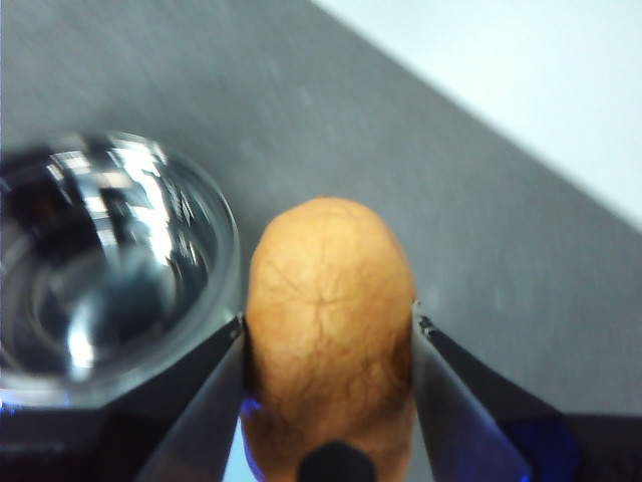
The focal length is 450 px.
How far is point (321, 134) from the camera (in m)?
0.635
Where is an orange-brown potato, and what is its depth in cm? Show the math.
Location: (331, 298)
Endpoints: (249, 339), (409, 339)
Size in pixels = 409 - 249 = 160 px
True size ~ 4.2 cm
Distance from the camera = focal length * true size / size in pixels = 450 * 4.2 / 160 = 11.8 cm
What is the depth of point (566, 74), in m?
0.613
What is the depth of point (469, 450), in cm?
8.8
